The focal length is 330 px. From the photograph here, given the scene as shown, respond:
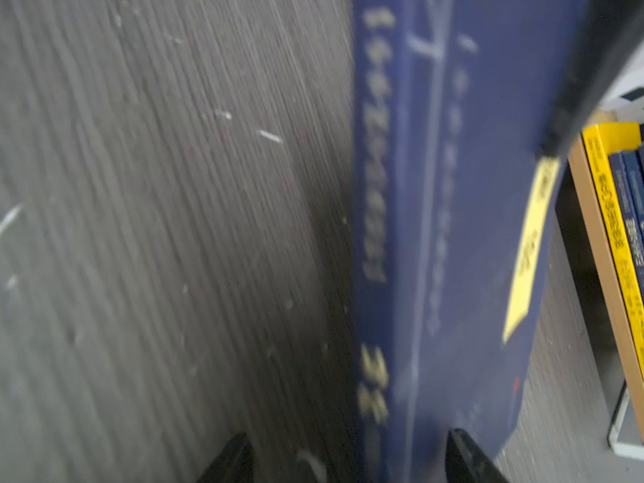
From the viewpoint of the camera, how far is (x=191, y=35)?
12.1 cm

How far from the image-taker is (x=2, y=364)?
0.258 feet

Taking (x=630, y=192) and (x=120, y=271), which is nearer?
(x=120, y=271)

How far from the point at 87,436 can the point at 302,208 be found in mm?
88

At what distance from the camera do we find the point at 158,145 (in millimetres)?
107

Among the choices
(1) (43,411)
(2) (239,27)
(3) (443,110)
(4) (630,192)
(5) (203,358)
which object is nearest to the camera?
(3) (443,110)

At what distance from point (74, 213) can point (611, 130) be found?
0.370m

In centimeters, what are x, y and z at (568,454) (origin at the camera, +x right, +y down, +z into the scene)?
(18.4, 14.9, 22.4)

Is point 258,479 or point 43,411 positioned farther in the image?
point 258,479

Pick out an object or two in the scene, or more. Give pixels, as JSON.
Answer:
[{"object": "navy book", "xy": [463, 163]}]

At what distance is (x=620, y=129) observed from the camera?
284mm

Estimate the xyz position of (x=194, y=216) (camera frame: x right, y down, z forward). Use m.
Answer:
(-0.039, -0.007, 0.108)

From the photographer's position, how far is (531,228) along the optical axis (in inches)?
4.27

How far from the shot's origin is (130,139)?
0.103 metres

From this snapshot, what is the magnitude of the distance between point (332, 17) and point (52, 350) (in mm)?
164

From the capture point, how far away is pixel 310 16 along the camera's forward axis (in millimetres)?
156

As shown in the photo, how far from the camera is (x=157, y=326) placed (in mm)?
97

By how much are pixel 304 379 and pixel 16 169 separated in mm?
97
